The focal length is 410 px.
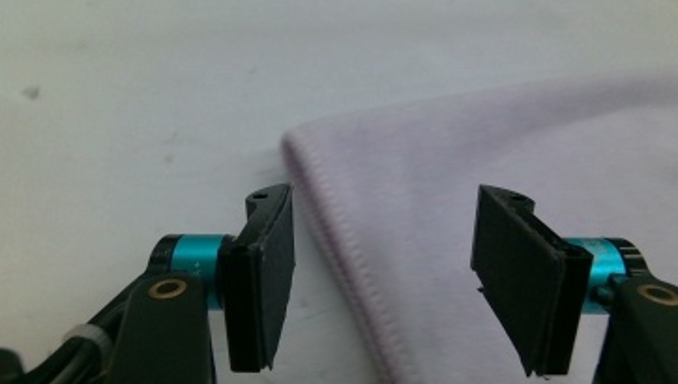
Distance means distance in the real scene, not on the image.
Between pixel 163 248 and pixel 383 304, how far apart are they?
0.245 ft

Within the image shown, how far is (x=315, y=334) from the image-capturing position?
0.391 feet

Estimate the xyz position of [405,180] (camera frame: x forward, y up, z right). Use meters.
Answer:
(0.165, 0.005, 0.027)

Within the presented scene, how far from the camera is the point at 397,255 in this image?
0.466 feet

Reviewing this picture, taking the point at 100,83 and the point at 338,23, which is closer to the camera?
the point at 100,83

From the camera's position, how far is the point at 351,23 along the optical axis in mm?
230

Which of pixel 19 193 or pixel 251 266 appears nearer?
pixel 251 266

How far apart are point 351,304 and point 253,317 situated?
0.202 feet

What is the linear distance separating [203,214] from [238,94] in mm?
63

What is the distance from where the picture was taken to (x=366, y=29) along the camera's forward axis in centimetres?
23.0

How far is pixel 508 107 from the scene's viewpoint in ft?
0.67

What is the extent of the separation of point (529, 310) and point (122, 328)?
0.228 feet

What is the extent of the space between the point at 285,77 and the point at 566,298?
0.15 meters

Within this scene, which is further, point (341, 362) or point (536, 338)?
point (341, 362)

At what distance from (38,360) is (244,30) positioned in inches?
6.42

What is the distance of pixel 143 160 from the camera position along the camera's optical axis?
14.4cm

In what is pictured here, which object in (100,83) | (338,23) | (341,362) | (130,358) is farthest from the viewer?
(338,23)

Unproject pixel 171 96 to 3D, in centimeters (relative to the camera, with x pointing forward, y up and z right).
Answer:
(16.6, 3.9, -6.8)

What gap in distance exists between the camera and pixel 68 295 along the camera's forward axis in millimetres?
112

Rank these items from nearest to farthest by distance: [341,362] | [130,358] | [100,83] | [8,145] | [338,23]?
1. [130,358]
2. [341,362]
3. [8,145]
4. [100,83]
5. [338,23]

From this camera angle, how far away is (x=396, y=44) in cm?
22.7

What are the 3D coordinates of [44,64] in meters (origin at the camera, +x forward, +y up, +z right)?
(0.162, 0.051, -0.117)

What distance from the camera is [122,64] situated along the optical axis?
0.17 metres
